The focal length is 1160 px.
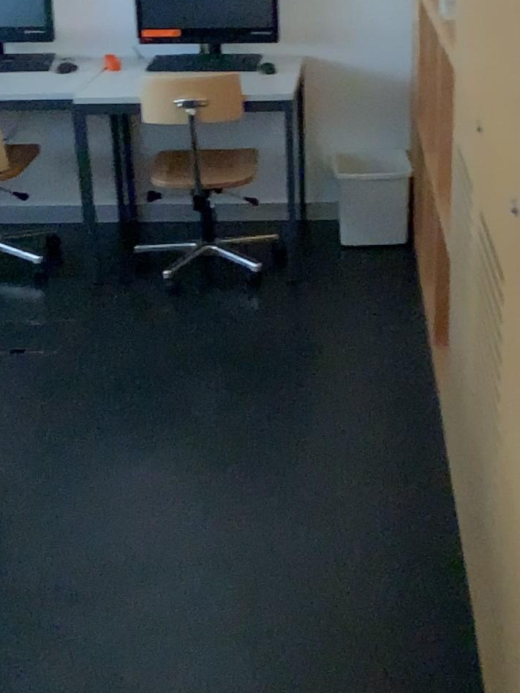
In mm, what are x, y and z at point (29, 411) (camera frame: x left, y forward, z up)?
(683, 3483, -189)

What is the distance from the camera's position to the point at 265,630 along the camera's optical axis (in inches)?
98.4

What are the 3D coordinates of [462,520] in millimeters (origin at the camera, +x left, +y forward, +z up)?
(-415, 2405, -355)

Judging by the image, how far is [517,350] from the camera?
1923 mm

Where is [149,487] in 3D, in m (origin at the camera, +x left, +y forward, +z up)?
(0.28, 3.05, -0.36)

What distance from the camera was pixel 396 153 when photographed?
4804mm

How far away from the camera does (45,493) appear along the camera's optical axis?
304cm

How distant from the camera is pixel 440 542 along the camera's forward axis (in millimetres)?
2755

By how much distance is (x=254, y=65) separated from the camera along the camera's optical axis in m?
4.52

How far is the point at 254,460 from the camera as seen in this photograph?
3.16m

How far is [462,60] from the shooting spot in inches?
87.7

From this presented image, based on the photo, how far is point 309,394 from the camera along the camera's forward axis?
3.51m
